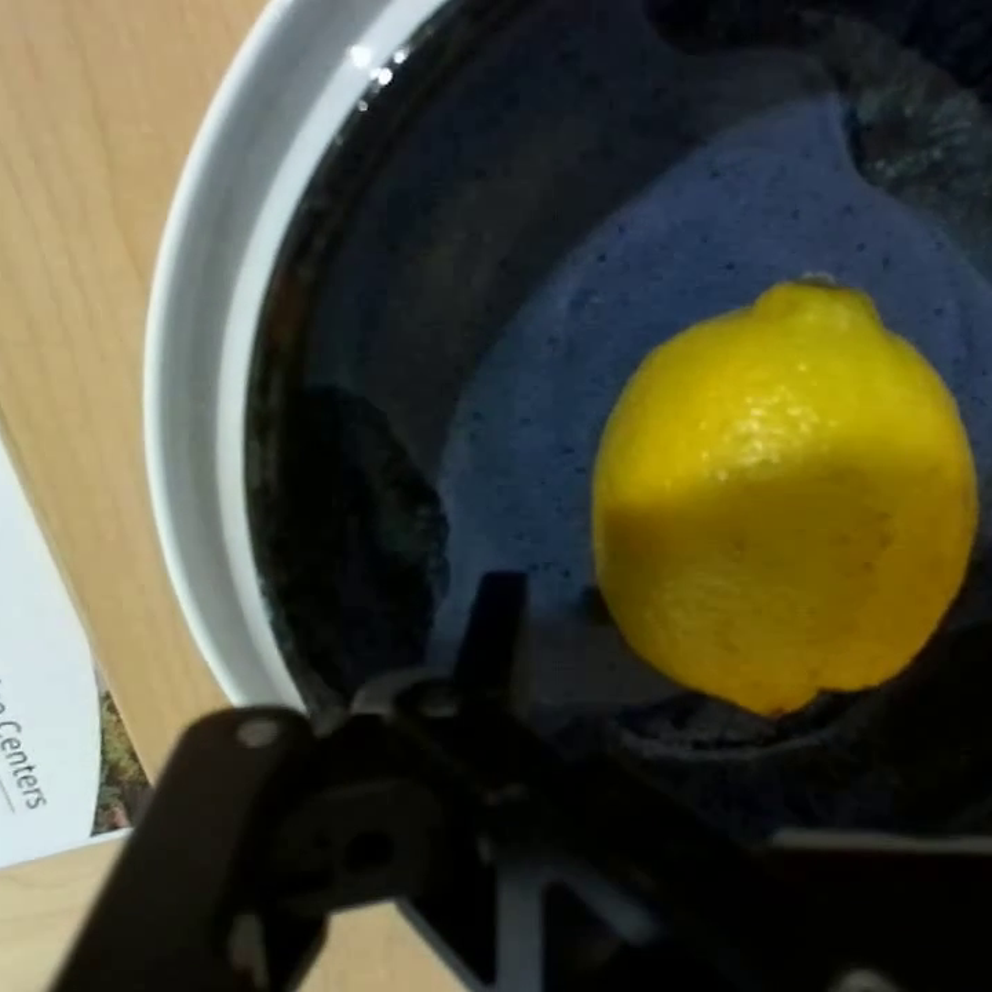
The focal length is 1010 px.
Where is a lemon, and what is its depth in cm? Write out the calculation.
Location: (786, 487)
Edges: (694, 326), (869, 686)
Span in the image = √((869 - 694)² + (686 - 326)²) = 400 px
Physical span ≈ 7.2 cm
Distance = focal length × physical span / span in the image = 1010 × 7.2 / 400 = 18.2 cm
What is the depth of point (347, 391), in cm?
17.8
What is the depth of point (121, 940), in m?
0.079
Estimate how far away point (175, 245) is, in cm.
16.3
